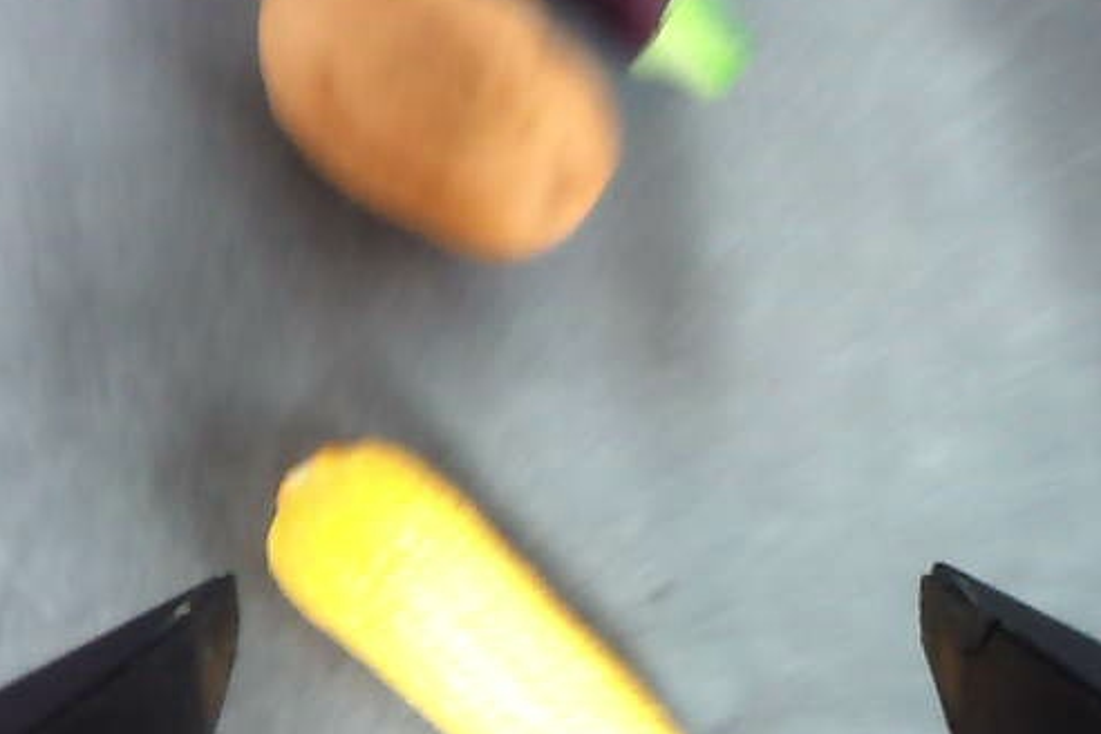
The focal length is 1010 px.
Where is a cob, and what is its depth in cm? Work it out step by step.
Location: (495, 656)
Edge pixels: (441, 731), (560, 600)
Size in pixels = sqrt((560 - 441)**2 + (731 - 600)**2) = 177 px
Physical size ~ 4.1 cm
Distance = focal length * physical size / size in pixels = 1010 * 4.1 / 177 = 23.4 cm
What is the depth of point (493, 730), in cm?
23.6
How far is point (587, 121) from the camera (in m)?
0.264
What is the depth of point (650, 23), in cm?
29.2
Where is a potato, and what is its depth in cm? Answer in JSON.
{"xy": [437, 79], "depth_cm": 24.4}
